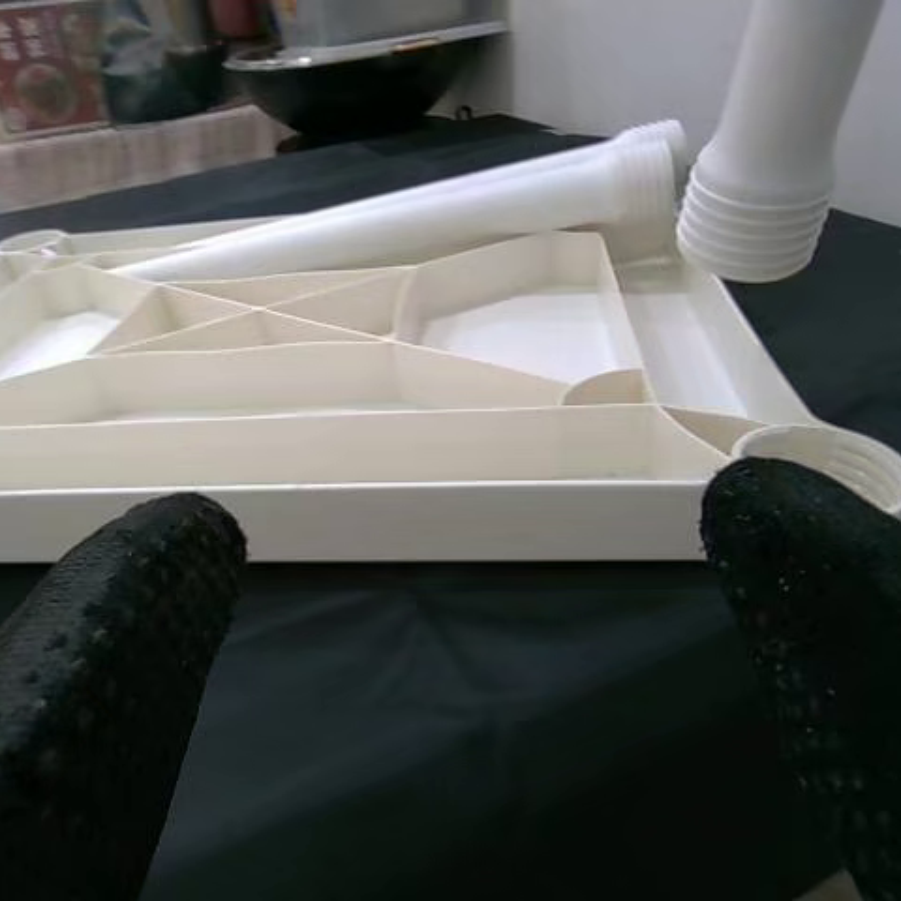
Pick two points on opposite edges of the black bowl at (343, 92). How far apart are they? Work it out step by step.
Real size ~ 24.5 cm
Endpoints: (250, 98), (449, 87)
Size in the image = sqrt((449 - 250)**2 + (98 - 87)**2) = 199 px
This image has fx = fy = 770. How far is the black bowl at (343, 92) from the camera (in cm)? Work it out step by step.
Depth = focal length * real size / size in the image = 770 * 24.5 / 199 = 94.8 cm
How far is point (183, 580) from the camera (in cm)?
8.3
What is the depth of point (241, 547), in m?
0.10
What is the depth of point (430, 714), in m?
0.20
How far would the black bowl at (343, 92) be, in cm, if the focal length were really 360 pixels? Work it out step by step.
Depth = focal length * real size / size in the image = 360 * 24.5 / 199 = 44.3 cm
